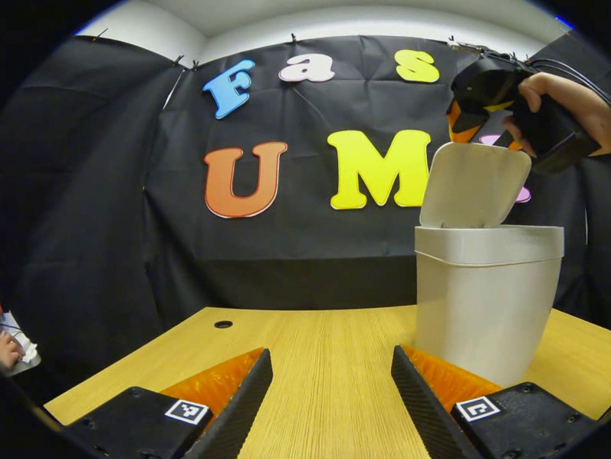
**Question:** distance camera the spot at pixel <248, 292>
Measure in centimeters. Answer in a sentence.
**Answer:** The camera sees the spot at pixel <248, 292> at a depth of 72.5 centimeters.

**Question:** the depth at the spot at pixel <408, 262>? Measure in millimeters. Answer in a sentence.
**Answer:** Relative to the camera, the spot at pixel <408, 262> sits at a depth of 642 millimeters.

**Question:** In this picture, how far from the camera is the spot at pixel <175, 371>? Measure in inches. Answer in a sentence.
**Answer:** The spot at pixel <175, 371> is at a depth of 13.0 inches.

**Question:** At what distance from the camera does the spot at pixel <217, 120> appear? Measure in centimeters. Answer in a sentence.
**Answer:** The spot at pixel <217, 120> is at a depth of 80.1 centimeters.

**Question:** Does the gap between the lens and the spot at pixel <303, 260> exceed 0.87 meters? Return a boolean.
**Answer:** False

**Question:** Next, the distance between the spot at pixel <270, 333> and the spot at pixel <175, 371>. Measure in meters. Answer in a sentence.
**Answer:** From the spot at pixel <270, 333> to the spot at pixel <175, 371> it is 0.249 meters.

